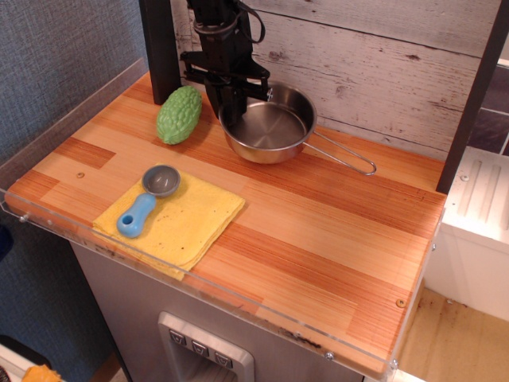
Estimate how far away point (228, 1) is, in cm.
42.5
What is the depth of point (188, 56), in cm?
48.9
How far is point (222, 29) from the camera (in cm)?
42.7
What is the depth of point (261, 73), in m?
0.453
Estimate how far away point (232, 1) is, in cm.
42.1
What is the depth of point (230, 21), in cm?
43.6
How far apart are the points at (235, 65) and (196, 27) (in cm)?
5.3
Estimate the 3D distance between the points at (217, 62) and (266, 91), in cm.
5.3
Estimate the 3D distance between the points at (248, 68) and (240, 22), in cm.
4.2
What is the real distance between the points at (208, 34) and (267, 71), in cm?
6.4
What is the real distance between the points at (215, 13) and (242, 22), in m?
0.039
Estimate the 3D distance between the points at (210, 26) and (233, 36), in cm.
2.5
